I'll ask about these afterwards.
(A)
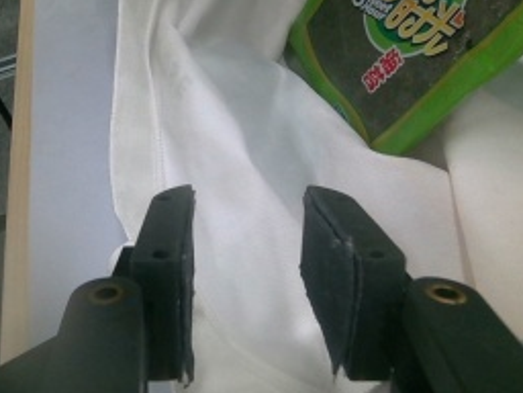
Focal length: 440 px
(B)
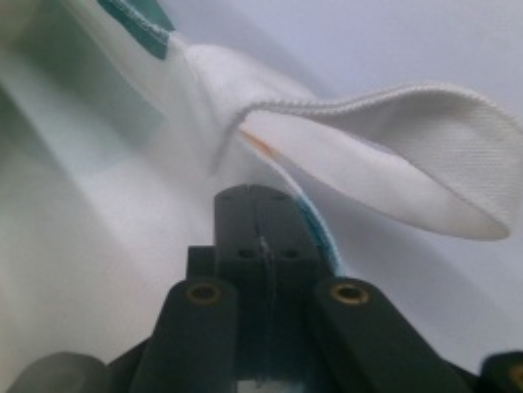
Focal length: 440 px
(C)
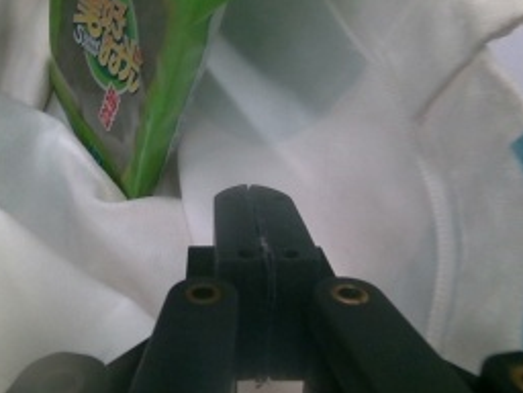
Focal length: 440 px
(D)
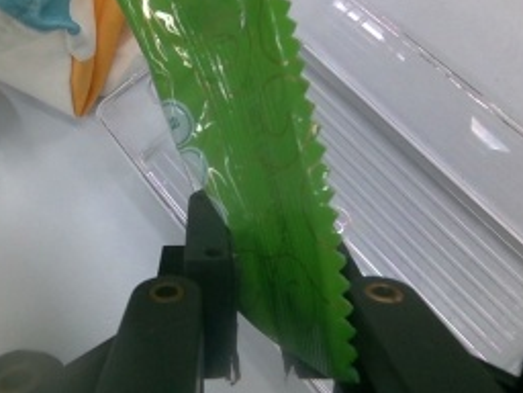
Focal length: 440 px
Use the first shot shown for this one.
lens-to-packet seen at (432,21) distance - 7 in
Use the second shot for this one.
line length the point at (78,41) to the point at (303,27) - 4 in
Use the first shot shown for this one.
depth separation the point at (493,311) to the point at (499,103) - 5 in
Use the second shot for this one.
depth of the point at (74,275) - 6 in
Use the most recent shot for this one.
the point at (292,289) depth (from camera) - 3 in
